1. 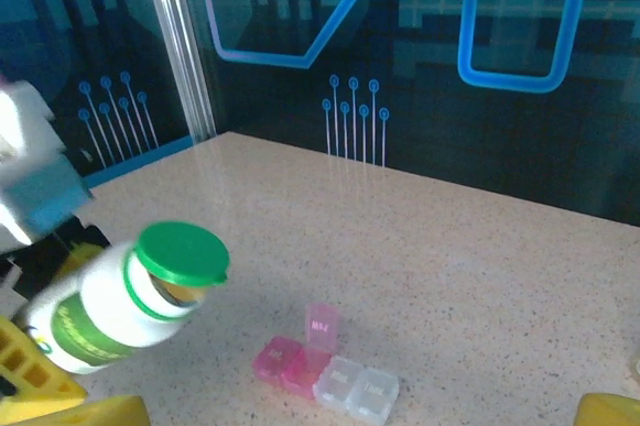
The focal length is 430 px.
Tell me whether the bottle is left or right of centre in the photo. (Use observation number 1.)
left

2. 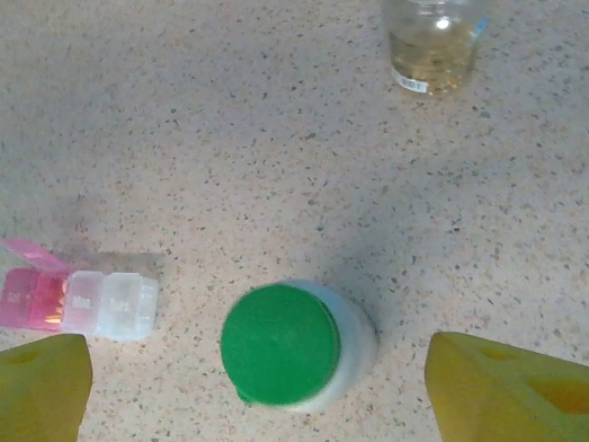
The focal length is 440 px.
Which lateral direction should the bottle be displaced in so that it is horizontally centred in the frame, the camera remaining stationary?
left

